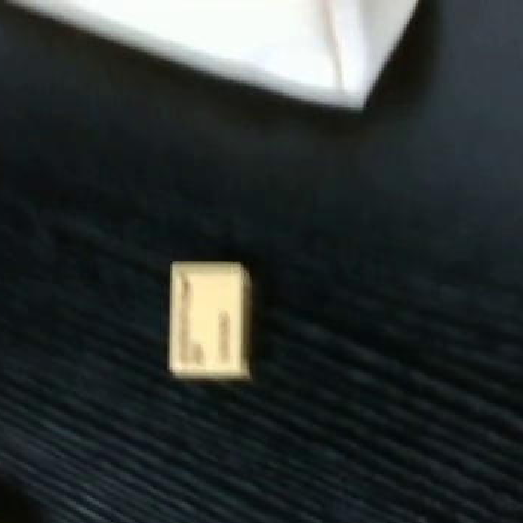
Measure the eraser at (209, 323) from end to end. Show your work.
Real size ≈ 3.7 cm
Opposite edges: (209, 262), (209, 380)
Size in the image = 380 − 262 = 118 px
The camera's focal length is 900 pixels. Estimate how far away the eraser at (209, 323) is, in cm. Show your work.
Depth = focal length × real size ÷ size in the image = 900 × 3.7 ÷ 118 = 28.2 cm
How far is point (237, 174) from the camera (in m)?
0.29
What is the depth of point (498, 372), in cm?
26.6
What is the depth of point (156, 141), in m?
0.30
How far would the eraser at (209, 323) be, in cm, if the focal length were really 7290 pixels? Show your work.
Depth = focal length × real size ÷ size in the image = 7290 × 3.7 ÷ 118 = 228.6 cm
